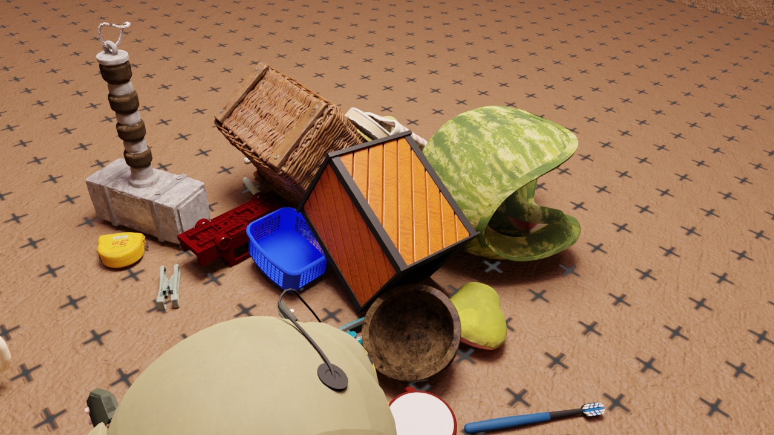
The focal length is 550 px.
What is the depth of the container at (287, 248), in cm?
80.4
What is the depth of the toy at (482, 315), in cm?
73.7
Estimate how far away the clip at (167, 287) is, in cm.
77.5
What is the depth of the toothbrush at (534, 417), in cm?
63.4
